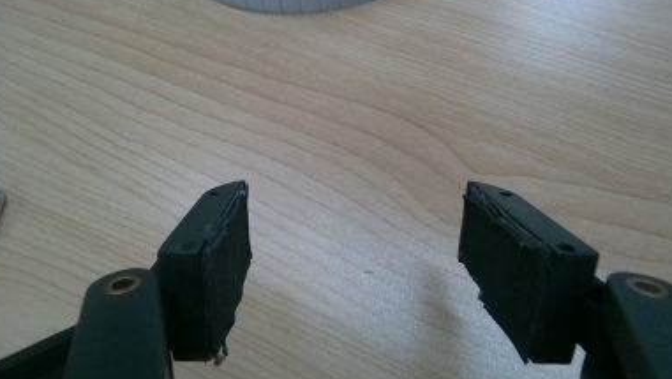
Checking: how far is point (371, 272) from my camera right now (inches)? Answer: It's about 5.2 in away.
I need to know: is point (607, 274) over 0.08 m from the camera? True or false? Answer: True
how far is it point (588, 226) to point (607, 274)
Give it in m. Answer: About 0.017 m.
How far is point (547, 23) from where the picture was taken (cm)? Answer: 18.4 cm from the camera.
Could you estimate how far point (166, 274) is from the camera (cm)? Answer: 6.6 cm from the camera.
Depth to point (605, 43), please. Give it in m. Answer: It's roughly 0.176 m from the lens.
